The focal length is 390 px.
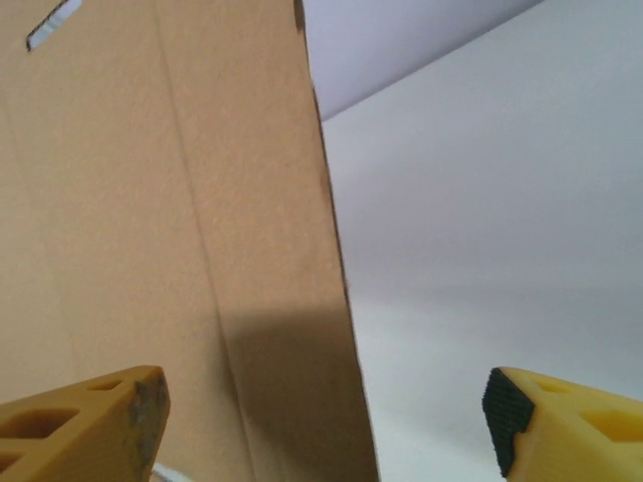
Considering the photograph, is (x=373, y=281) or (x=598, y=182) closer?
(x=598, y=182)

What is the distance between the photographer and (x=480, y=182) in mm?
378

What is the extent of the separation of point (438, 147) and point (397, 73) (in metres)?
0.209

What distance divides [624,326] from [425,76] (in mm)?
413

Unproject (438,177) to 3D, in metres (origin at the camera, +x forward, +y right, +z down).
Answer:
(0.428, 0.125, -0.069)

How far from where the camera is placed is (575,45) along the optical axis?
36.4cm

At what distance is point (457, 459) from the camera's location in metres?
0.278

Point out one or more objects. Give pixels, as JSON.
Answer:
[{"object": "sheet", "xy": [171, 251]}]

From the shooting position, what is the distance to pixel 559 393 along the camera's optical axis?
0.076 m

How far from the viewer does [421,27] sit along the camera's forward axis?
0.515 meters

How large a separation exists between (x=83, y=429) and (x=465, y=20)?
56.8 cm

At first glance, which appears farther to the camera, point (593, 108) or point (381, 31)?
point (381, 31)

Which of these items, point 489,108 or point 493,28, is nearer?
point 489,108

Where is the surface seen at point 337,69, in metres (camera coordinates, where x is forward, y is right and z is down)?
(0.626, 0.021, -0.273)

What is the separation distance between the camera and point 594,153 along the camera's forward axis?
30.2cm

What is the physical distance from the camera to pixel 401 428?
324 millimetres

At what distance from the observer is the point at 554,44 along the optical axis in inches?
15.15

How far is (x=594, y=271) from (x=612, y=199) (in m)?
0.056
